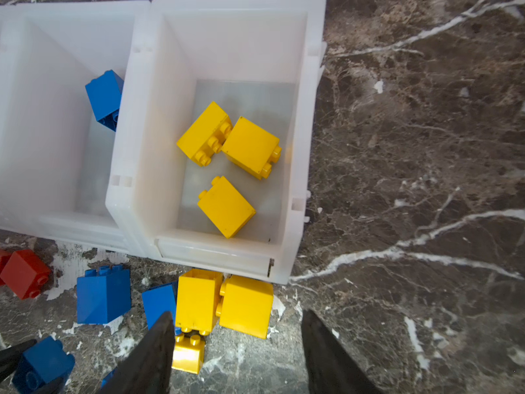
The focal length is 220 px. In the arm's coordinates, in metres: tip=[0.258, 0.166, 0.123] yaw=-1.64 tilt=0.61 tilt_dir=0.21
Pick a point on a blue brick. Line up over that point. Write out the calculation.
Blue brick: at (46, 363)
Spot straight below the gripper: (253, 278)
Offset right in the picture ≈ -0.155 m
Offset up in the picture ≈ -0.059 m
Picture right, in the arm's axes = (cos(yaw), sin(yaw)) = (cos(-1.64), sin(-1.64)) = (-0.069, -0.998)
Picture up, in the arm's axes = (-sin(yaw), cos(yaw)) = (0.998, -0.069)
Move = offset right · picture right + offset up · picture up = -0.155 · (-0.069, -0.998) + (-0.059) · (0.998, -0.069) = (-0.048, 0.159) m
New position = tip + move = (0.258, 0.166) + (-0.048, 0.159) = (0.210, 0.325) m
Distance to move = √((-0.048)² + 0.159²) = 0.166 m
Lined up before moving (within 0.02 m)? 0.166 ≥ 0.02, so no
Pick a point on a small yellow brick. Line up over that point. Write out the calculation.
Small yellow brick: at (252, 149)
Spot straight below the gripper: (253, 278)
Offset right in the picture ≈ 0.000 m
Offset up in the picture ≈ 0.095 m
Picture right, in the arm's axes = (cos(yaw), sin(yaw)) = (cos(-1.64), sin(-1.64)) = (-0.069, -0.998)
Picture up, in the arm's axes = (-sin(yaw), cos(yaw)) = (0.998, -0.069)
Move = offset right · picture right + offset up · picture up = 0.000 · (-0.069, -0.998) + 0.095 · (0.998, -0.069) = (0.095, -0.007) m
New position = tip + move = (0.258, 0.166) + (0.095, -0.007) = (0.353, 0.159) m
Distance to move = √(0.095² + (-0.007)²) = 0.095 m
Lined up before moving (within 0.02 m)? 0.095 ≥ 0.02, so no
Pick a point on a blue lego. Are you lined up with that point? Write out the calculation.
Blue lego: at (103, 289)
Spot straight below the gripper: (253, 278)
Offset right in the picture ≈ -0.134 m
Offset up in the picture ≈ -0.014 m
Picture right, in the arm's axes = (cos(yaw), sin(yaw)) = (cos(-1.64), sin(-1.64)) = (-0.069, -0.998)
Picture up, in the arm's axes = (-sin(yaw), cos(yaw)) = (0.998, -0.069)
Move = offset right · picture right + offset up · picture up = -0.134 · (-0.069, -0.998) + (-0.014) · (0.998, -0.069) = (-0.005, 0.135) m
New position = tip + move = (0.258, 0.166) + (-0.005, 0.135) = (0.253, 0.301) m
Distance to move = √((-0.005)² + 0.135²) = 0.135 m
Lined up (within 0.02 m)? 0.135 ≥ 0.02, so no
